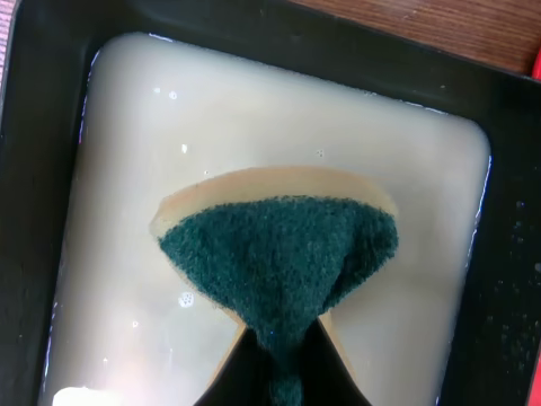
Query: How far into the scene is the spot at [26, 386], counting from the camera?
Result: approx. 0.130 meters
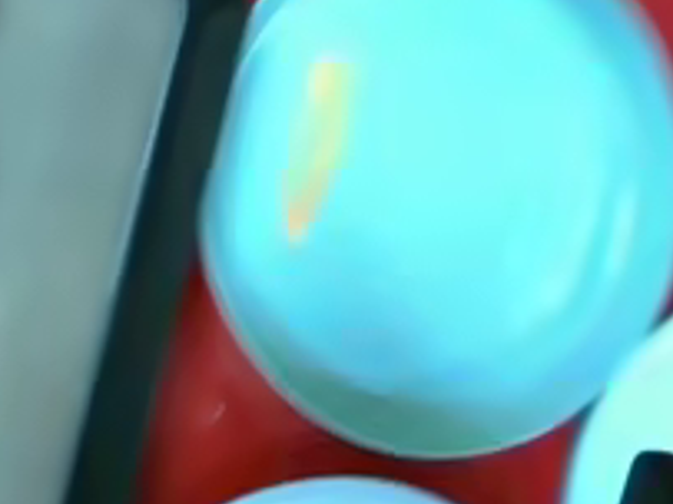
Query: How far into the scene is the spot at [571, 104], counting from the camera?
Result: approx. 0.421 meters
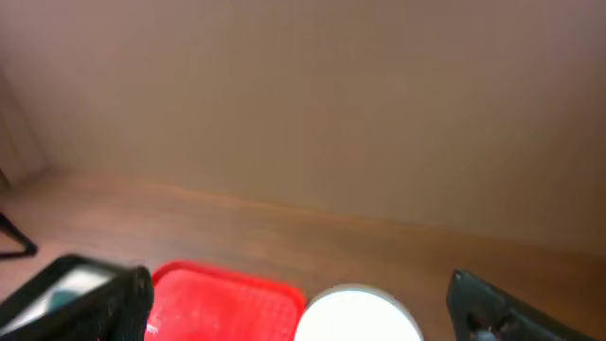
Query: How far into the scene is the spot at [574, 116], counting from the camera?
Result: approx. 0.493 meters
